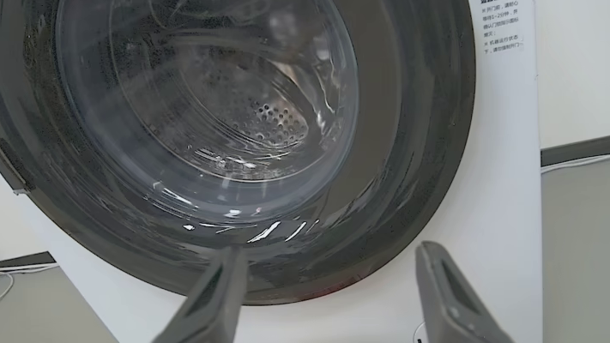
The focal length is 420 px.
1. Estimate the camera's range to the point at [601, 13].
around 933 mm
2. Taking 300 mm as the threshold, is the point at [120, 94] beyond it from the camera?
yes
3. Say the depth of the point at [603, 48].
around 962 mm
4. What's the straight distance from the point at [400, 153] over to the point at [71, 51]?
around 348 mm
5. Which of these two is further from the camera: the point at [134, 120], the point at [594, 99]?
the point at [594, 99]
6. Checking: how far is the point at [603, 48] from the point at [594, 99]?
around 120 mm
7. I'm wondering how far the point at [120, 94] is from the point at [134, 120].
around 30 mm
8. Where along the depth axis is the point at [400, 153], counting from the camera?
around 397 mm
